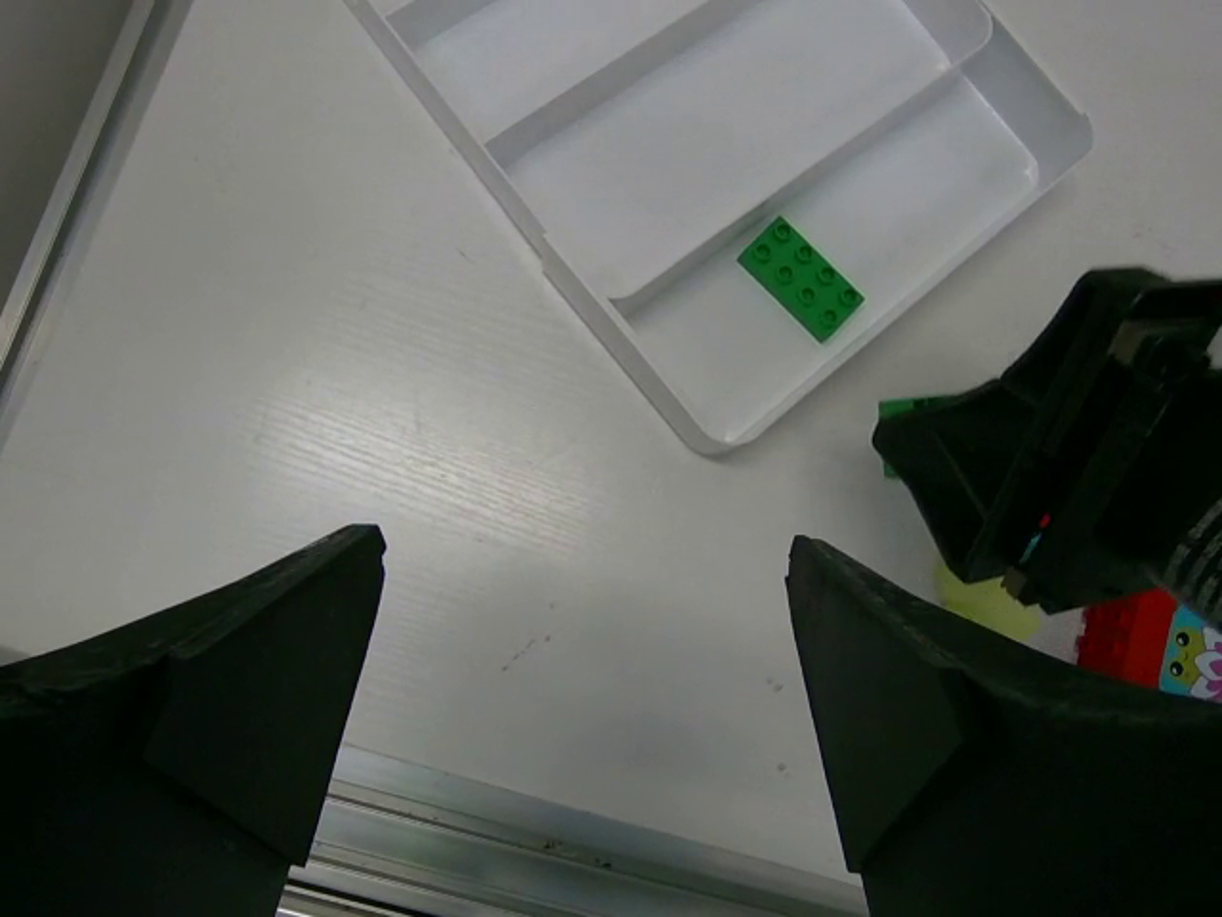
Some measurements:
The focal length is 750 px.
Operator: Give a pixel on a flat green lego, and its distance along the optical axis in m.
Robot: [800, 277], 0.390 m
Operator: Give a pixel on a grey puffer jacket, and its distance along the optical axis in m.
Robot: There isn't a grey puffer jacket in this view.
